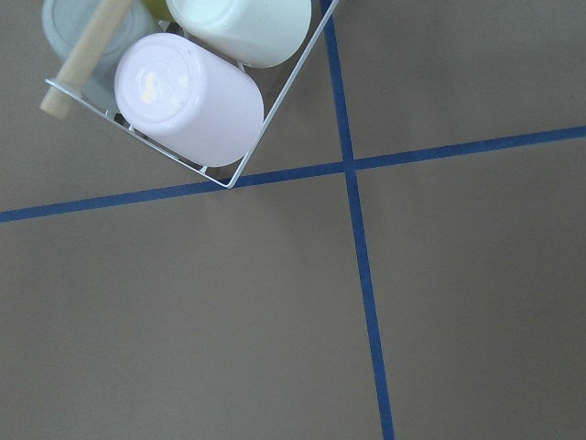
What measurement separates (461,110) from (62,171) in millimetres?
375

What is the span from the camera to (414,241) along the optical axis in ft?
1.25

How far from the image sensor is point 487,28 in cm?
38.4

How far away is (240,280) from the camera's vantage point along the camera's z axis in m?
0.39

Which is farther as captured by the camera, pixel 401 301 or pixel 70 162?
pixel 70 162

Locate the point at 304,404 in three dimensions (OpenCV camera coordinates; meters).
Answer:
(0.010, 0.163, 0.381)

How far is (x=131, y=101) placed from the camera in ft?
0.78

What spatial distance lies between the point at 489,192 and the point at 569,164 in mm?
74

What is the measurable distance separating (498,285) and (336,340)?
15.1cm

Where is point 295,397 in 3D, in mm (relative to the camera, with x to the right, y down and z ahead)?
(2, 157, 382)

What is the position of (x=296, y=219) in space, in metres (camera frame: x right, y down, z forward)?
(0.003, -0.003, 0.388)

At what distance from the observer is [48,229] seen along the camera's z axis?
40.3cm

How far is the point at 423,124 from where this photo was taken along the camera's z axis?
0.38m

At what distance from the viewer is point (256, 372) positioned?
385 millimetres

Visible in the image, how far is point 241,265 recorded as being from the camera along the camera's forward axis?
390 mm

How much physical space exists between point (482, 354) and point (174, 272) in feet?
0.93

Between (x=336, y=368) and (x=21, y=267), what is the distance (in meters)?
0.31

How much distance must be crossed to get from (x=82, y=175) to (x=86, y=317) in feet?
0.44

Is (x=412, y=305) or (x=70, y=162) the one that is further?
(x=70, y=162)

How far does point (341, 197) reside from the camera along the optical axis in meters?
0.39
